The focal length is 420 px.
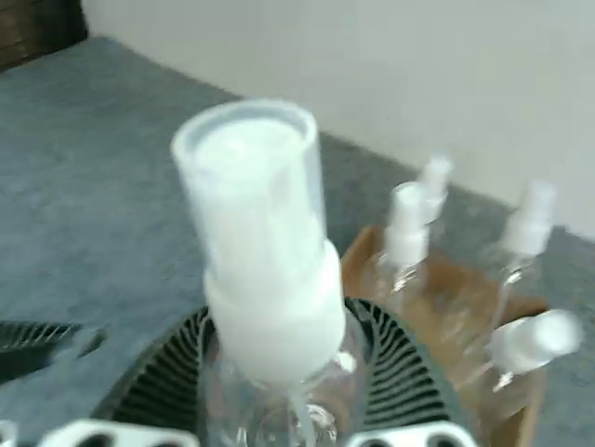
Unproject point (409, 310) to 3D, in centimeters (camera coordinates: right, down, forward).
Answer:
(8.1, 6.9, 33.7)

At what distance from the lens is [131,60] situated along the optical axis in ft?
1.954

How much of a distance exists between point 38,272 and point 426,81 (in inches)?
15.02

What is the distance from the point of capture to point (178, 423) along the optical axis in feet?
0.263

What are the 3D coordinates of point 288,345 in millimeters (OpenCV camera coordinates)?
(-4, 26, 90)

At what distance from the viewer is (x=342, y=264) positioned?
12.60 inches

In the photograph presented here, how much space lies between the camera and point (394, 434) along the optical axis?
7.4cm

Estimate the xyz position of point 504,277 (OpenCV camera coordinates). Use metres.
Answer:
(0.124, 0.034, 0.265)

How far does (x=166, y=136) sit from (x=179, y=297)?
0.221m

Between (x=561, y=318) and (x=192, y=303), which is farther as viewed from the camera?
(x=192, y=303)

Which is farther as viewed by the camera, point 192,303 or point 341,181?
point 341,181

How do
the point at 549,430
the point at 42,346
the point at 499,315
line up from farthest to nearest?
the point at 499,315, the point at 549,430, the point at 42,346

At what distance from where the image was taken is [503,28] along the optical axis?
33.7 centimetres

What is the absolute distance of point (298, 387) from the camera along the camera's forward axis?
97 mm

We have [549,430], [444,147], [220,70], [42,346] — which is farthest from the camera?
[220,70]

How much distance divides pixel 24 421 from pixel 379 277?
0.807 ft

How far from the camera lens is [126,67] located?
0.580 meters

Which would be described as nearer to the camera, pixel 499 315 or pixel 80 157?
pixel 499 315

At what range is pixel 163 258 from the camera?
0.363 meters

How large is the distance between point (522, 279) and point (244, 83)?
1.320ft

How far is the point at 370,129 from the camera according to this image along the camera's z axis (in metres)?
0.467

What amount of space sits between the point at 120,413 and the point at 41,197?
40.4cm

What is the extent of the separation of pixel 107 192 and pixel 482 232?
0.367 m
